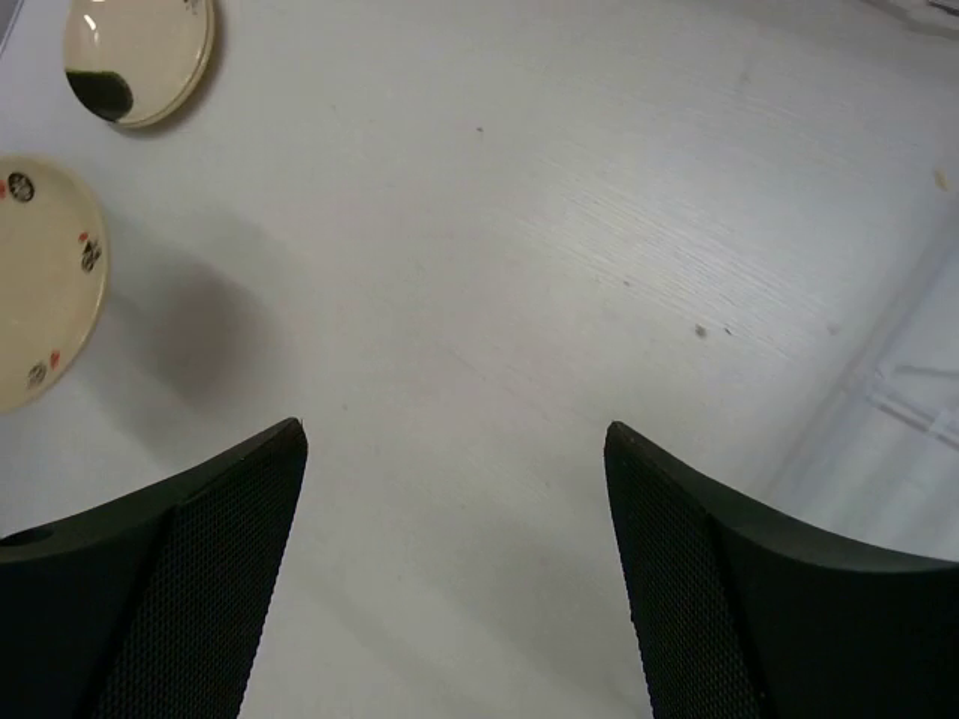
Question: Which way must you shift to be aligned with the cream plate located at column 54, row 247: left or right?
Answer: Left for the cream plate located at column 54, row 247.

Question: Tell me how much farther the gripper must advance to line up with the cream plate located at column 54, row 247. (in mm)
Answer: 183 millimeters from the fingertips.

